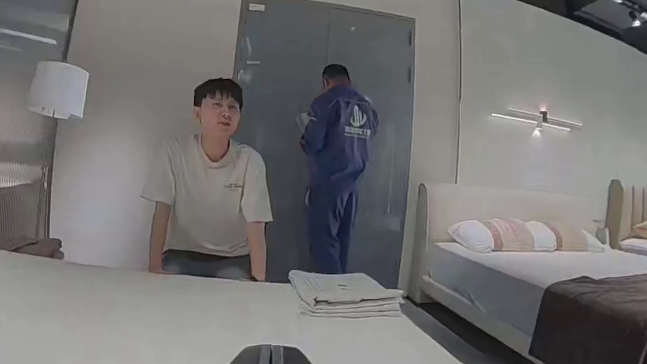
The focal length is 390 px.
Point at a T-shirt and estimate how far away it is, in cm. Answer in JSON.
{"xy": [215, 197], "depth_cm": 150.2}
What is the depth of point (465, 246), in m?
2.541
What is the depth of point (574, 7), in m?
3.178
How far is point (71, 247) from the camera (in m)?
2.666
